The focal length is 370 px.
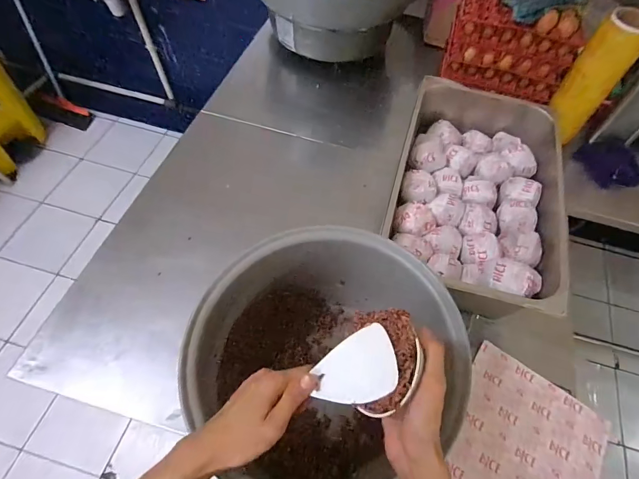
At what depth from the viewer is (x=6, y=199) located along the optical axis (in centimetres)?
184.0

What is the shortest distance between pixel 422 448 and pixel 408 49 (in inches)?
48.48

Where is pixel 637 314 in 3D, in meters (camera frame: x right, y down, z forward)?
(1.472, 0.346, 1.594)

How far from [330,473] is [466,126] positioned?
856 mm

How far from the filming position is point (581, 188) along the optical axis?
0.998 meters

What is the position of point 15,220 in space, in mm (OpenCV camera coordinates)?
(-1397, -89, 1821)

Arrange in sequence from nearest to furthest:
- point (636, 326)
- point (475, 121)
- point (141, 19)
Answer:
point (475, 121) < point (636, 326) < point (141, 19)

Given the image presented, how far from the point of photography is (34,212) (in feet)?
6.027

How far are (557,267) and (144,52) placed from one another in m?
2.297

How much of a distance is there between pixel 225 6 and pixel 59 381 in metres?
1.790

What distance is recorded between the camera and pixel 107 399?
0.680 metres

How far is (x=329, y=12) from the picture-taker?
107.3 cm

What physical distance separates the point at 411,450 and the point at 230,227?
0.648 meters

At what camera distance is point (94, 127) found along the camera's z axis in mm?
2238

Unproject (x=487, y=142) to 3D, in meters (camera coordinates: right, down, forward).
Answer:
(0.418, -0.241, 0.884)

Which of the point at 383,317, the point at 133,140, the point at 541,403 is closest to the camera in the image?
the point at 383,317

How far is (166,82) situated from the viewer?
224.3 centimetres

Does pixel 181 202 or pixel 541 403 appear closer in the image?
pixel 541 403

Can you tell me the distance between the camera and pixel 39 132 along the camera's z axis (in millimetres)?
2174

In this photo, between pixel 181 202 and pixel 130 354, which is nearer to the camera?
pixel 130 354

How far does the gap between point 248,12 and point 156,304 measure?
64.65 inches

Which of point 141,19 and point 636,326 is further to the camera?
point 141,19

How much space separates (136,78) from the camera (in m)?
2.239
